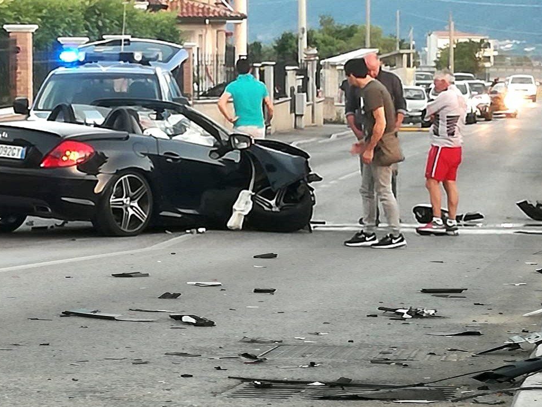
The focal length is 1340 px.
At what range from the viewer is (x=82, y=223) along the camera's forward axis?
588 inches

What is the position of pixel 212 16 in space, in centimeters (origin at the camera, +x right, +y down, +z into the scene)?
(-280, -891, 6368)

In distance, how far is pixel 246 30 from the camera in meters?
74.4

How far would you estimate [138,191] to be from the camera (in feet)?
43.2

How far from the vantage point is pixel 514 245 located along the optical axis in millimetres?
13422

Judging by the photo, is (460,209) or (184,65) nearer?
(460,209)

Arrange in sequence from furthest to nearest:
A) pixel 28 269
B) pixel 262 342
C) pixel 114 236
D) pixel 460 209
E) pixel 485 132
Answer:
pixel 485 132 > pixel 460 209 > pixel 114 236 > pixel 28 269 > pixel 262 342

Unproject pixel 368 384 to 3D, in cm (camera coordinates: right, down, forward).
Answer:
(47, 88, 650)

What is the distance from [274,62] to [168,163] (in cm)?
3097

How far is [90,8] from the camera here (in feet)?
99.8

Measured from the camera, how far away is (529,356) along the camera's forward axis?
7200 millimetres

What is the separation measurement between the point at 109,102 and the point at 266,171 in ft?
6.44

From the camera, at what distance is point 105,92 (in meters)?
16.4

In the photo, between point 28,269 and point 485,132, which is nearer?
point 28,269

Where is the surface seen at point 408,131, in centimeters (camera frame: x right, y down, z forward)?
(457, -240, 4451)

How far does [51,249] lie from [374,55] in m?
4.21

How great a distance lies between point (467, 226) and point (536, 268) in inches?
150

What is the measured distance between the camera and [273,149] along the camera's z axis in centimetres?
1413

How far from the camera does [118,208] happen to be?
13.1m

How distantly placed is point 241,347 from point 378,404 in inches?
60.7

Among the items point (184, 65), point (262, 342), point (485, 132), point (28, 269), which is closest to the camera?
point (262, 342)

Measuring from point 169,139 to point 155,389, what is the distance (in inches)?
298

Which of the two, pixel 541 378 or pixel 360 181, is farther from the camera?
pixel 360 181
